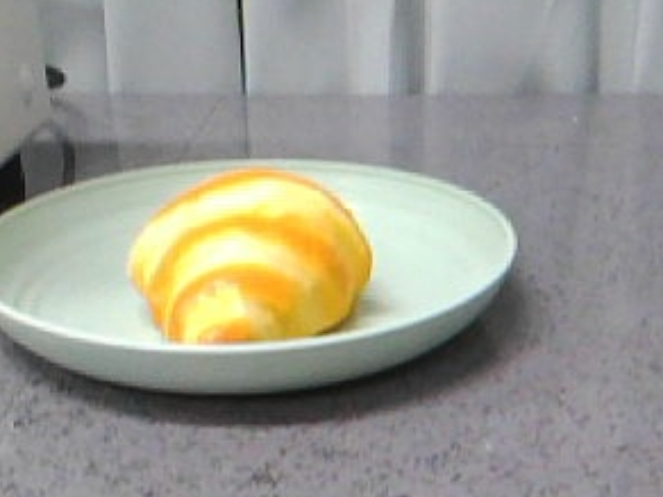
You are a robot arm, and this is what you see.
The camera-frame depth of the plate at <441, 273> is 43 centimetres.
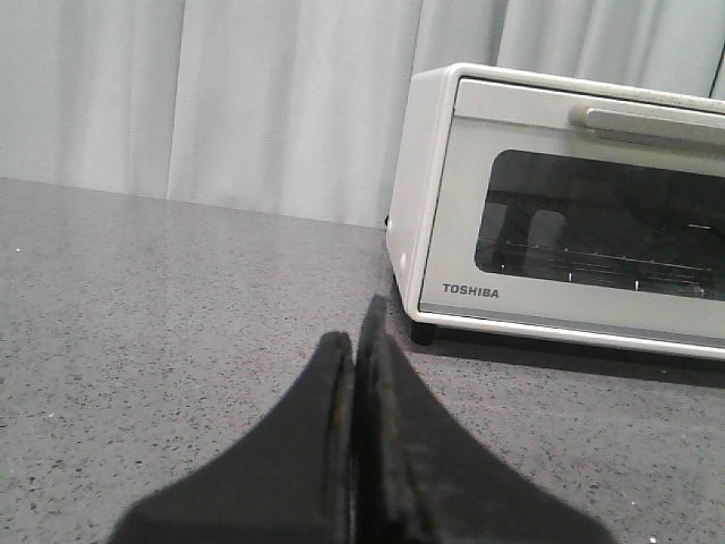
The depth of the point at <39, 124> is 73 centimetres.
